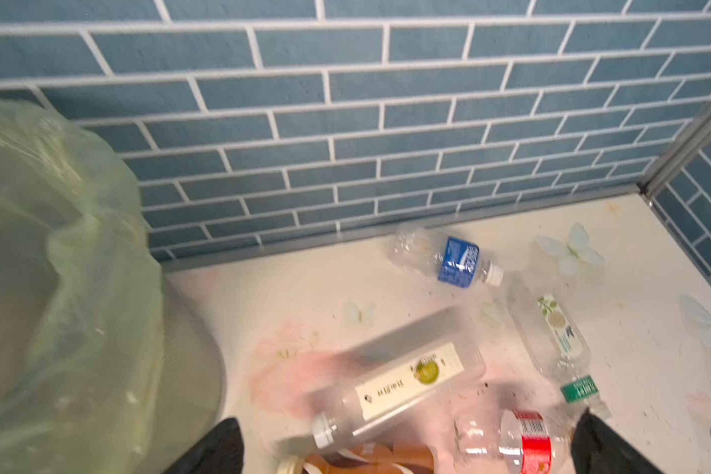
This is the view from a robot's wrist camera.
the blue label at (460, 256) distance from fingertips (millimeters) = 386
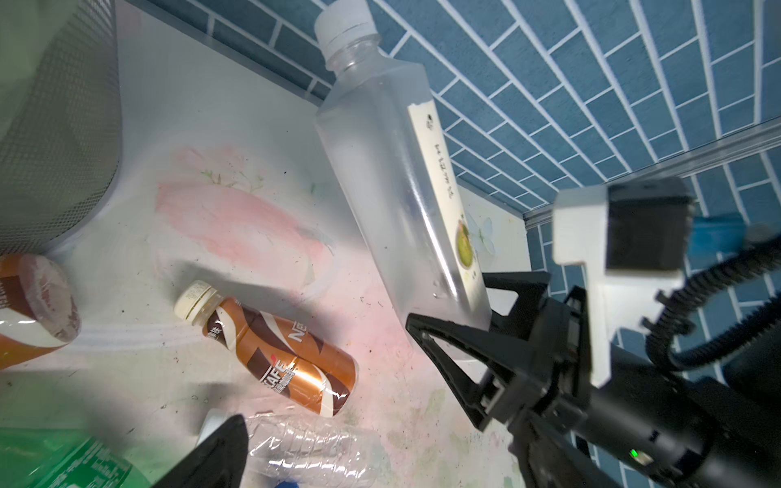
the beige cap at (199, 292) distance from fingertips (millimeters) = 204
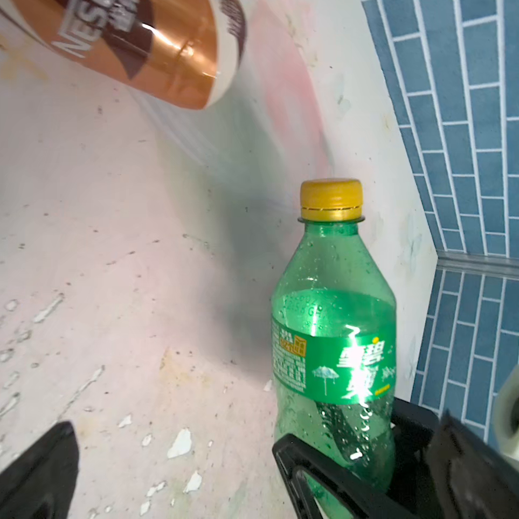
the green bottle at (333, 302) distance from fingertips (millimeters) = 85
